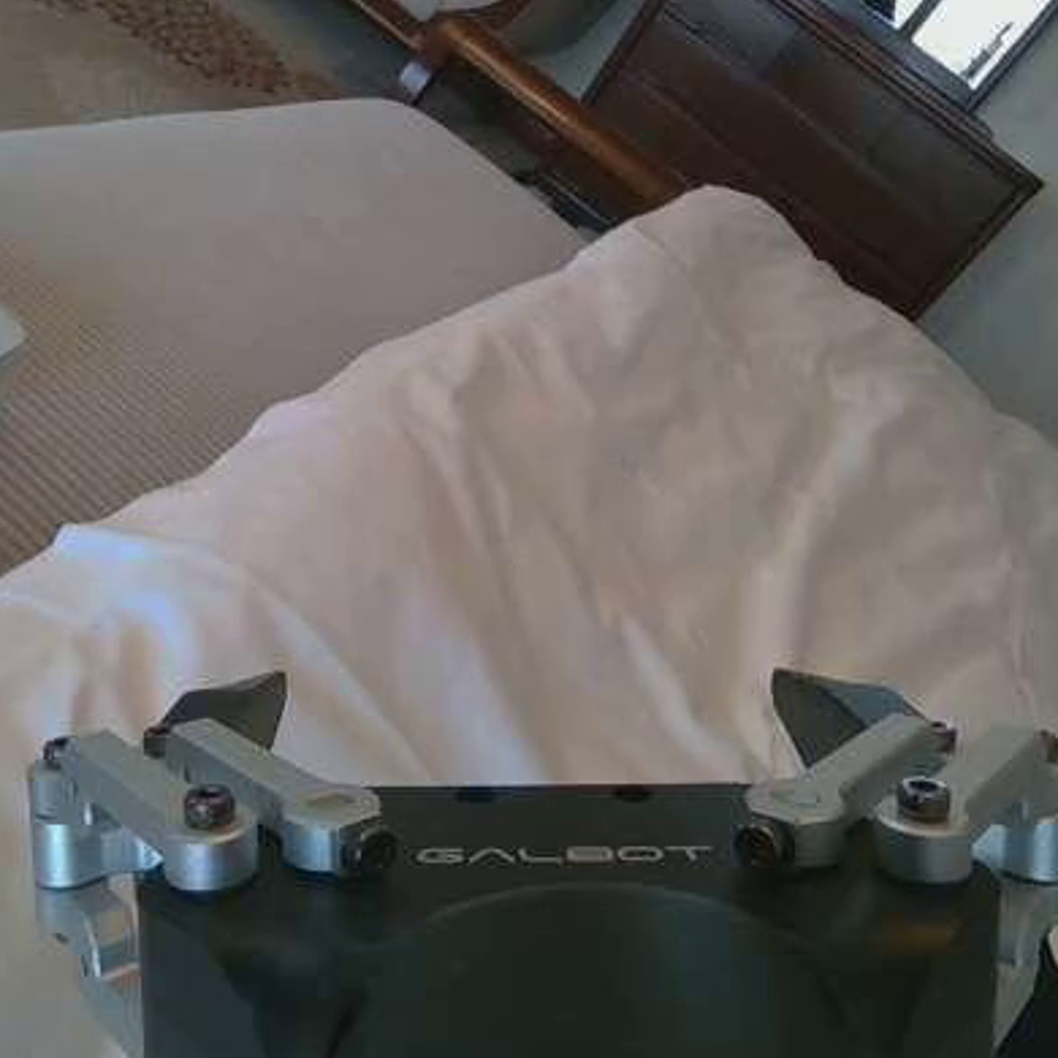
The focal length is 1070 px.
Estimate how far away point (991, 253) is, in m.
3.17
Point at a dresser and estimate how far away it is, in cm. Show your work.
Pixel: (736, 80)
Endpoints: (640, 16), (983, 244)
Span in pixels = √((983 − 640)² + (244 − 16)²) = 412 px
Actual span ≈ 108.8 cm
Distance from the camera = focal length × actual span / span in pixels = 1070 × 108.8 / 412 = 282.6 cm
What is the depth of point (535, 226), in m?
1.52
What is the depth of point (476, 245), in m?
1.34
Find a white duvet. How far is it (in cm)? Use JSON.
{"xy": [533, 549], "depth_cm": 52.8}
